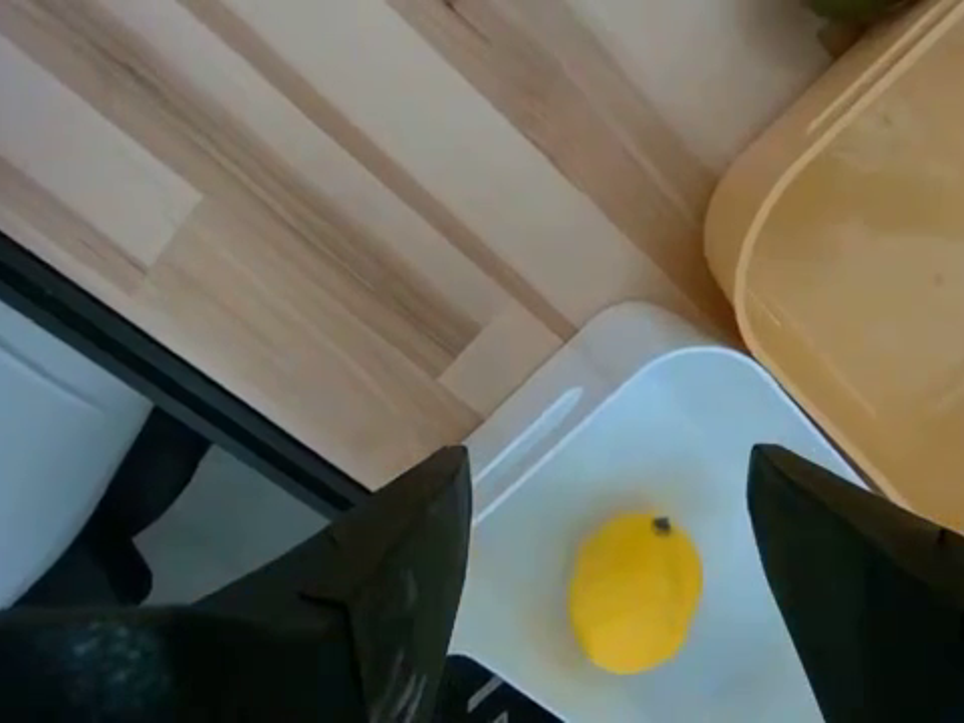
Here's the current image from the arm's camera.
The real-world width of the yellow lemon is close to fifty millimetres.
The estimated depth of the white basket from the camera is two hundred fifty-six millimetres.
